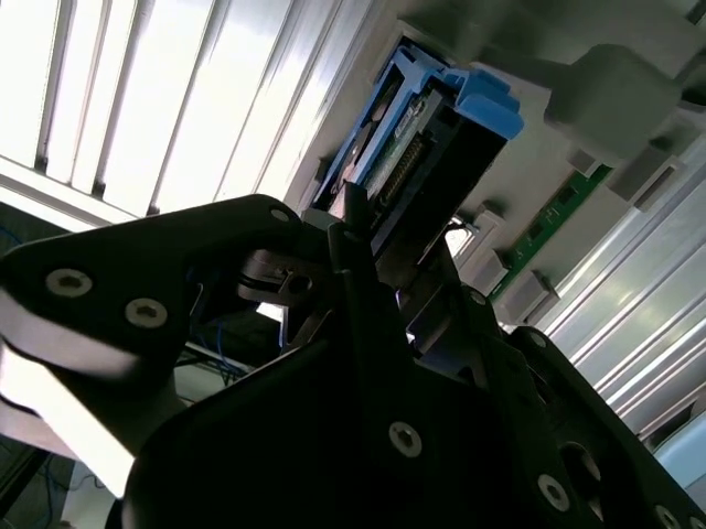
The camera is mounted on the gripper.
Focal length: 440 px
Q: Depth comparison between the spot at pixel 60,330 and the disk located at 425,137: which is farther?
A: The disk located at 425,137
Q: Depth comparison between the spot at pixel 551,316 and the spot at pixel 449,60: which is farther?
A: The spot at pixel 551,316
Q: Depth comparison between the spot at pixel 82,147 and the spot at pixel 245,400: which is farther?
A: The spot at pixel 82,147
Q: Depth comparison between the spot at pixel 93,411 and the spot at pixel 237,162: which is farther?
A: The spot at pixel 237,162
Q: Give the 3D distance separating the spot at pixel 60,330 and the spot at pixel 551,316. Report lengths in centimeters. A rough figure will do.
A: 35 centimetres
Q: how far is the spot at pixel 93,411 from the disk located at 425,137 in real life
Report lengths in centimeters. A rough figure will do.
A: 11 centimetres
Q: What distance is there between the spot at pixel 82,147 and the spot at pixel 237,162? Report lengths in centimeters. A rough figure will do.
A: 11 centimetres
Q: Distance between the spot at pixel 245,400 and the spot at pixel 449,60 please
Report lengths in centimeters. A rough figure will do.
A: 24 centimetres
